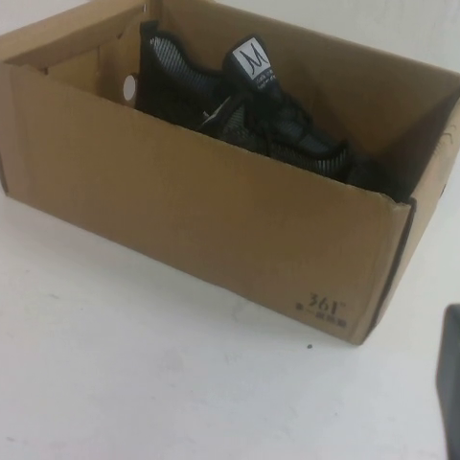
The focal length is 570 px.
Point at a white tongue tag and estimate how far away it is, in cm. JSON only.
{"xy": [251, 55], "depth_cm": 47.0}
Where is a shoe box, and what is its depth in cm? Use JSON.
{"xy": [314, 248], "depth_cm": 35.4}
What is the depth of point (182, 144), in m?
0.352
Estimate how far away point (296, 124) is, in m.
0.469
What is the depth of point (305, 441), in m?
0.332
